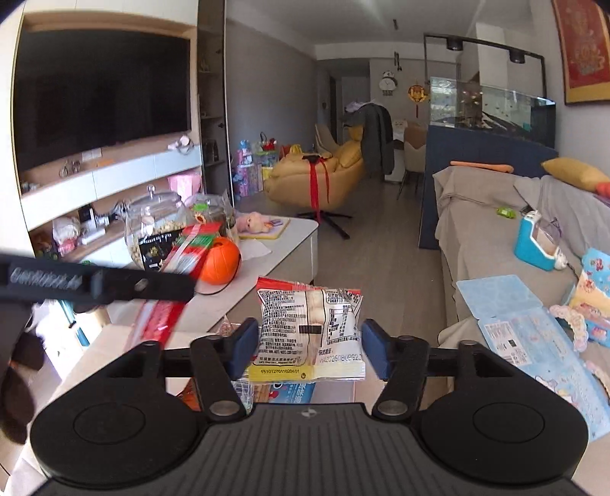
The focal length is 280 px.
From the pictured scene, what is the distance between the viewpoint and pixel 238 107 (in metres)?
3.017

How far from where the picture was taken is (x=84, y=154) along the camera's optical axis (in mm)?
1416

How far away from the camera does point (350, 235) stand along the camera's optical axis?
221.7 centimetres

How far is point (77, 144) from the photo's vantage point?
4.377 ft

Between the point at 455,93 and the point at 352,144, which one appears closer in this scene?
the point at 455,93

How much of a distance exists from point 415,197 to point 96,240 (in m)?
3.329

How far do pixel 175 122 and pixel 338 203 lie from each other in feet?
5.258

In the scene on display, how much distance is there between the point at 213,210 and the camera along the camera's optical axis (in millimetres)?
884

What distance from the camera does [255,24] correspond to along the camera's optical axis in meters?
2.802

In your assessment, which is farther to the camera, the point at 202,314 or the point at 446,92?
the point at 446,92

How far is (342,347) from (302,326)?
0.074ft

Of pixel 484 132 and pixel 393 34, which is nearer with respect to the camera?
pixel 484 132

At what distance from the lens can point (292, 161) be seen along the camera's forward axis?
6.251 ft

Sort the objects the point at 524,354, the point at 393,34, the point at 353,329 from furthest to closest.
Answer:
1. the point at 393,34
2. the point at 524,354
3. the point at 353,329

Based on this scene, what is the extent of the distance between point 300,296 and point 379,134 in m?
1.887

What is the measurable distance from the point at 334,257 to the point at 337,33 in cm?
441.5

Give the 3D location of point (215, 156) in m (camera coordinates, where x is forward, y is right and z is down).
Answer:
(2.715, -0.965, -1.046)

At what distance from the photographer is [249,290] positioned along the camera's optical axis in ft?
2.696

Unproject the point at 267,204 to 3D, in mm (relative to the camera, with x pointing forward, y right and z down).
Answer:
(3096, -464, -583)

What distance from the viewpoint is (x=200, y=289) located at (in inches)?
32.17

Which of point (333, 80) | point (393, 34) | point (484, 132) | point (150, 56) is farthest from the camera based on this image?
point (333, 80)

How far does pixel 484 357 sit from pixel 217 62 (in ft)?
10.437

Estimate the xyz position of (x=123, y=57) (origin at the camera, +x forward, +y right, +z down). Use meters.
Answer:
(1.400, -1.408, -1.522)
